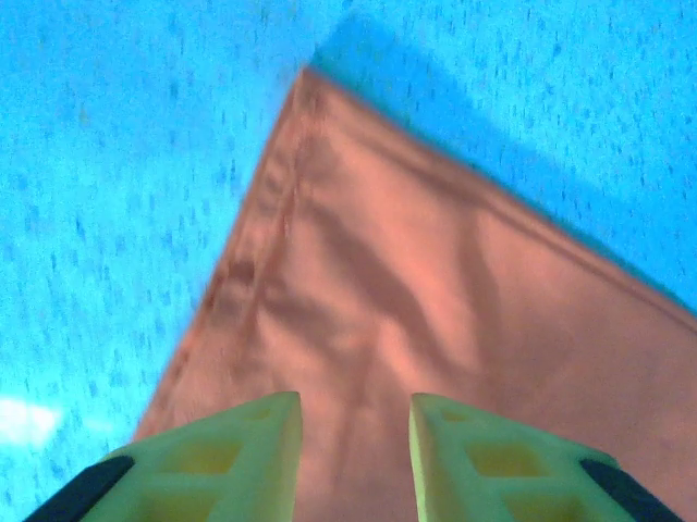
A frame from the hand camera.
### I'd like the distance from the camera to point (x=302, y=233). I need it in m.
0.159 m

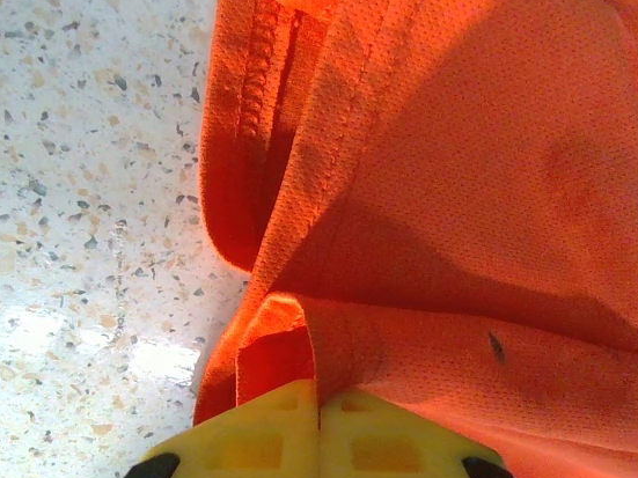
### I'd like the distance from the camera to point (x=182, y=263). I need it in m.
0.122 m

